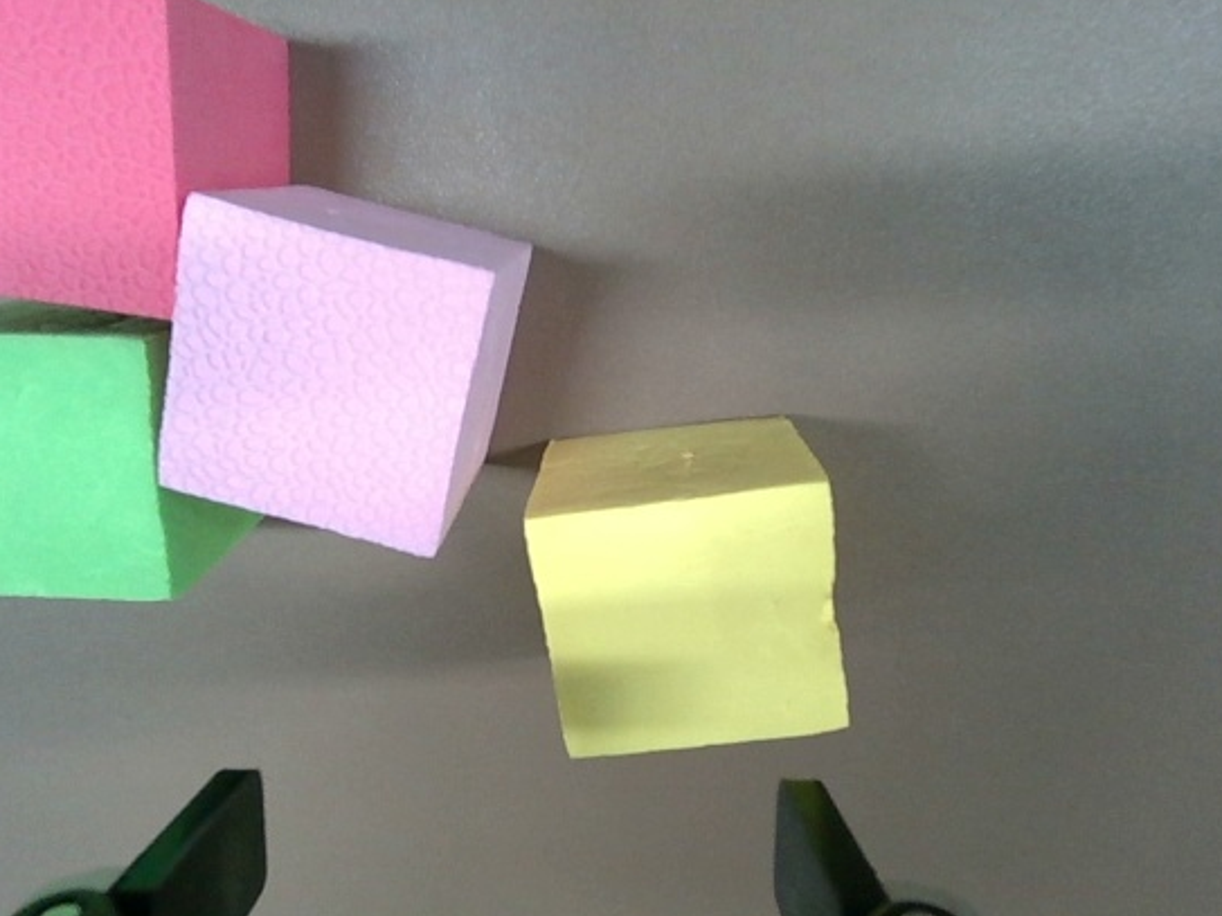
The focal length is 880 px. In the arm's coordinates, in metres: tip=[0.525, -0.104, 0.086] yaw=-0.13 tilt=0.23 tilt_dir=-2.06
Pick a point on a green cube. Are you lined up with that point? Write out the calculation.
Green cube: pixel (21, 406)
Going straight down, the gripper lands at: (566, 613)
Gap right in the image ~ -0.106 m
Gap up in the image ~ 0.074 m
Image right, in the arm's axes = (cos(yaw), sin(yaw)) = (cos(-0.13), sin(-0.13)) = (0.992, -0.130)
Image up, in the arm's axes = (-sin(yaw), cos(yaw)) = (0.130, 0.992)
Move = gap right * image right + gap up * image up = -0.106 * (0.992, -0.130) + 0.074 * (0.130, 0.992) = (-0.096, 0.087) m
Target = tip + move = (0.525, -0.104) + (-0.096, 0.087) = (0.429, -0.017) m
Length of the move = sqrt((-0.096)**2 + 0.087**2) = 0.130 m
Lined up (within 0.02 m)? 0.130 >= 0.02, so no
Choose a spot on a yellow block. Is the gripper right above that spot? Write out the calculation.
Yellow block: pixel (683, 541)
Going straight down, the gripper lands at: (566, 613)
Gap right in the image ~ 0.031 m
Gap up in the image ~ 0.045 m
Image right, in the arm's axes = (cos(yaw), sin(yaw)) = (cos(-0.13), sin(-0.13)) = (0.992, -0.130)
Image up, in the arm's axes = (-sin(yaw), cos(yaw)) = (0.130, 0.992)
Move = gap right * image right + gap up * image up = 0.031 * (0.992, -0.130) + 0.045 * (0.130, 0.992) = (0.037, 0.041) m
Target = tip + move = (0.525, -0.104) + (0.037, 0.041) = (0.562, -0.063) m
Length of the move = sqrt(0.037**2 + 0.041**2) = 0.055 m
Lined up (within 0.02 m)? 0.055 >= 0.02, so no
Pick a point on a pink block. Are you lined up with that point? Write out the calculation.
Pink block: pixel (52, 111)
Going straight down, the gripper lands at: (566, 613)
Gap right in the image ~ -0.087 m
Gap up in the image ~ 0.131 m
Image right, in the arm's axes = (cos(yaw), sin(yaw)) = (cos(-0.13), sin(-0.13)) = (0.992, -0.130)
Image up, in the arm's axes = (-sin(yaw), cos(yaw)) = (0.130, 0.992)
Move = gap right * image right + gap up * image up = -0.087 * (0.992, -0.130) + 0.131 * (0.130, 0.992) = (-0.069, 0.141) m
Target = tip + move = (0.525, -0.104) + (-0.069, 0.141) = (0.456, 0.037) m
Length of the move = sqrt((-0.069)**2 + 0.141**2) = 0.157 m
Lined up (within 0.02 m)? 0.157 >= 0.02, so no
